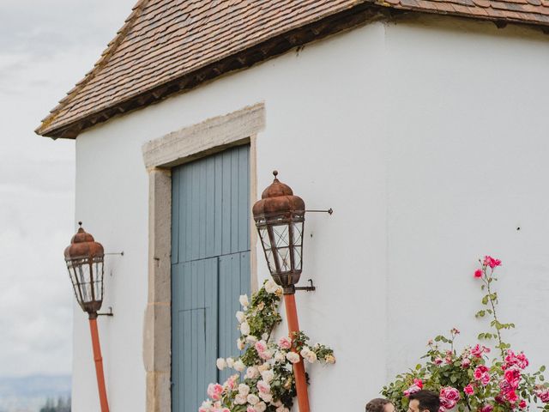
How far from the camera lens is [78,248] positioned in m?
18.1

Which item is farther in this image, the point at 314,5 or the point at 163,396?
the point at 163,396

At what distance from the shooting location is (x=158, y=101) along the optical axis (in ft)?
57.9

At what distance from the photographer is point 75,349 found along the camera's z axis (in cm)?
1979

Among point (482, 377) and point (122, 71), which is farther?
point (122, 71)

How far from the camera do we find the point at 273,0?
15.7 m

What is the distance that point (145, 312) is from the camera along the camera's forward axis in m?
17.6

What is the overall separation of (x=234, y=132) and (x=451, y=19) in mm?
2604

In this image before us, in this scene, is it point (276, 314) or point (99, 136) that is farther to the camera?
point (99, 136)

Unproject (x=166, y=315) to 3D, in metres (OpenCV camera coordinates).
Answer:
(-0.93, 0.95, 17.59)

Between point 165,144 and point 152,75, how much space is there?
61cm

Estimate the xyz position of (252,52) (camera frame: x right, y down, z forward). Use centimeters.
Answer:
(-17, -116, 1531)

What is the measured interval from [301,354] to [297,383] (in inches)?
9.8

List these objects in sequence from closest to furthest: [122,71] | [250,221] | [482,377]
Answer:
[482,377]
[250,221]
[122,71]

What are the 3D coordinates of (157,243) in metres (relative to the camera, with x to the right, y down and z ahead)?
(-1.01, 0.32, 17.54)

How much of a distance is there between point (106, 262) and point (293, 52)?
175 inches

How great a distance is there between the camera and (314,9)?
14163 millimetres

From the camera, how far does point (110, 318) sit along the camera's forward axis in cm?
1852

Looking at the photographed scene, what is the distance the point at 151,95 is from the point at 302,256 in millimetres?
3736

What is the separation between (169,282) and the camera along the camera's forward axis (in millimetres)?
17647

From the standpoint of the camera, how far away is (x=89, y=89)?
19.6 m

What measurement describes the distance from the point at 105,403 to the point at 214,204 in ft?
8.19

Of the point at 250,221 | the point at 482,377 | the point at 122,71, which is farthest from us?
the point at 122,71
